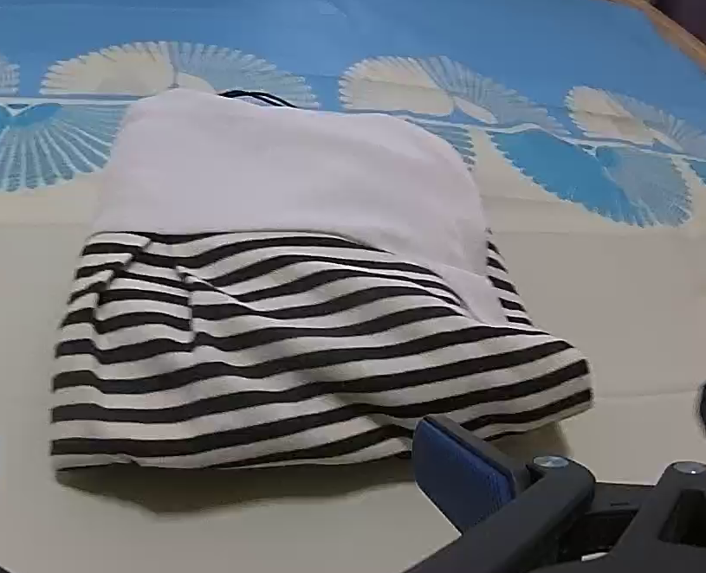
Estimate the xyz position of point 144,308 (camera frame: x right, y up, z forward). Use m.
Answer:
(-0.100, -0.011, 0.302)

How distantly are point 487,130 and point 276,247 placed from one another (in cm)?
40.5

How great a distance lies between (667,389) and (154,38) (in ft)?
2.12

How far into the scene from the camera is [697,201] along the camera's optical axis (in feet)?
2.23

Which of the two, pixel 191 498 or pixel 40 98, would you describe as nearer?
pixel 191 498

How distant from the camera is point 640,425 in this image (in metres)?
0.40

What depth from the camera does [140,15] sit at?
0.74 metres

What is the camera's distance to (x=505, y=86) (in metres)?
0.78

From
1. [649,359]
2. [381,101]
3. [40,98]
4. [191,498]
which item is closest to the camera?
[191,498]

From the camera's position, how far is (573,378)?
1.079 ft

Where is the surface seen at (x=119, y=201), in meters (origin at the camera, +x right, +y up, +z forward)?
(-0.135, 0.050, 0.359)

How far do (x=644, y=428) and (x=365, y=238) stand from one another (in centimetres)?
23.1

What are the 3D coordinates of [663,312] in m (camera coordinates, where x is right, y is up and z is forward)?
(0.264, -0.023, 0.502)

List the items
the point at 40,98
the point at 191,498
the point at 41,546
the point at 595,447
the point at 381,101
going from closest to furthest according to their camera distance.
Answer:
the point at 41,546
the point at 191,498
the point at 595,447
the point at 40,98
the point at 381,101

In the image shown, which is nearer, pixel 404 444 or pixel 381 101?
pixel 404 444

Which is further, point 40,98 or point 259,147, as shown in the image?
point 40,98

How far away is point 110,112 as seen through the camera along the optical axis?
556mm

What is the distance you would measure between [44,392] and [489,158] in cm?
47.0

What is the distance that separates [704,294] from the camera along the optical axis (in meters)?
0.54

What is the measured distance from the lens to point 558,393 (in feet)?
1.07

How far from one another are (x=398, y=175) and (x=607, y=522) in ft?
1.14

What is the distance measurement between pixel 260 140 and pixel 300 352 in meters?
0.16

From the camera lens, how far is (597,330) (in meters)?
0.47
